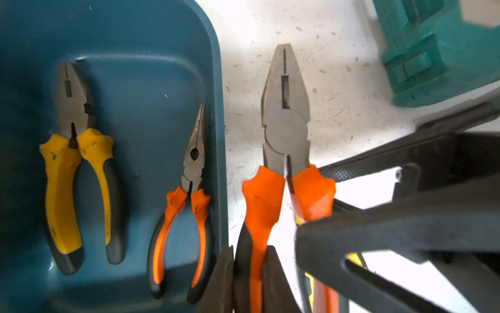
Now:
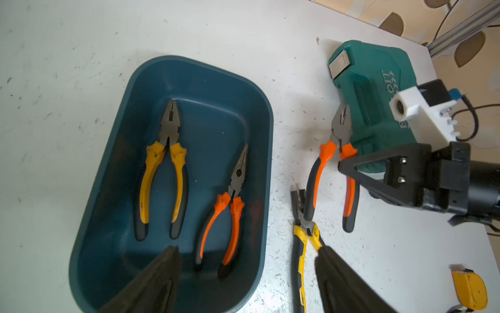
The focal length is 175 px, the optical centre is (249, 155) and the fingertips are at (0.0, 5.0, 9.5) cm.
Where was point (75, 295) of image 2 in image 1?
out of view
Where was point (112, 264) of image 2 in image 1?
[40, 310]
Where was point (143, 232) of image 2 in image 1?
[70, 264]
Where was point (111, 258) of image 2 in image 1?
[34, 305]
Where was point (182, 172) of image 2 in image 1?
[105, 172]
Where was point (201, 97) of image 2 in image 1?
[119, 46]
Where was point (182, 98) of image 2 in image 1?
[89, 54]
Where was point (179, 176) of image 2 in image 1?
[101, 179]
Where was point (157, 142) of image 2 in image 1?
[55, 135]
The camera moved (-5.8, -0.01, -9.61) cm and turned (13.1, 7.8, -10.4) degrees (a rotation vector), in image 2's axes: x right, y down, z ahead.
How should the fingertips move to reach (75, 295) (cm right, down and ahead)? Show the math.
In image 1: out of view, so can't triangulate
Depth by eye ≈ 13.0 cm
Right of the camera ≈ -13.0 cm
Down from the camera ≈ 9.8 cm
Offset = (right, down, depth) - fingertips = (-13.0, 9.8, 13.0) - (0.0, 5.0, 9.5) = (-13.0, 4.8, 3.5) cm
Would the fingertips close on that exact spot? no
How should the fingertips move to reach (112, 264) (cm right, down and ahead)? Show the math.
In image 1: (40, 310)
Lens distortion: small
Corrected for the turn = (40, 310) rotated by (-13.1, -7.8, 10.4) degrees = (-164, 389)
Shift in x = -164 - 112 = -276 px
Pixels from centre = -164 - 249 = -413 px
Depth = (focal length · move right - pixels from centre · move ahead) / shift = (175 · (-5.8) - (-413) · (-9.61)) / (-276) = (-1015 - 3968.93) / (-276) = -4983.93 / (-276) = 18.1 cm
Right of the camera ≈ -14.1 cm
Down from the camera ≈ 10.6 cm
Offset = (right, down, depth) - fingertips = (-14.1, 10.6, 18.1) - (0.0, 5.0, 9.5) = (-14.1, 5.6, 8.6) cm
Would the fingertips close on that exact spot? no
